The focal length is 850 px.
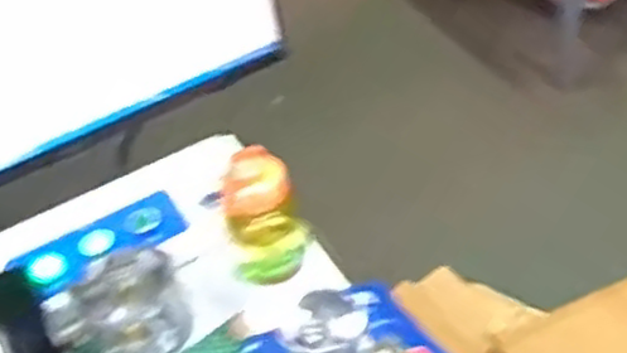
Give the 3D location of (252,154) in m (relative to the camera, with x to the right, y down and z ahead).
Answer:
(-0.067, -0.025, 0.987)

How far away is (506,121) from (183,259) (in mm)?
1482

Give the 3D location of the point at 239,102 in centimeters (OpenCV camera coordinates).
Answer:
(-20.3, -20.8, 244.0)

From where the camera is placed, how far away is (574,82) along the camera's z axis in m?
2.430

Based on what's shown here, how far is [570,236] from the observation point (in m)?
2.303

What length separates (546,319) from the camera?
181.1 cm

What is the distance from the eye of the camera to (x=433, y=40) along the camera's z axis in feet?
7.724

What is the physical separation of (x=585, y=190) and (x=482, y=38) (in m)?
0.541

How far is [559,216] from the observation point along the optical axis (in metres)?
2.314

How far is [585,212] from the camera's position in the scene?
2.310m

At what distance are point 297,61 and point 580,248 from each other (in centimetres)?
95.9

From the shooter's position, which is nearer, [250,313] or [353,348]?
[353,348]

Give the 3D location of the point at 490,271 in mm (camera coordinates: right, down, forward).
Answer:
(492, 265, 2305)

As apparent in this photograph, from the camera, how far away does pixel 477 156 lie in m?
2.352

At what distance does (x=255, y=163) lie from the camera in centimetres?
96.2

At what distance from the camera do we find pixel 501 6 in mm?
2425

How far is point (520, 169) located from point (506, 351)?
0.699 meters

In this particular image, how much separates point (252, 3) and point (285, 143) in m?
1.499

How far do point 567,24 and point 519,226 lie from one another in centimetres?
58.9
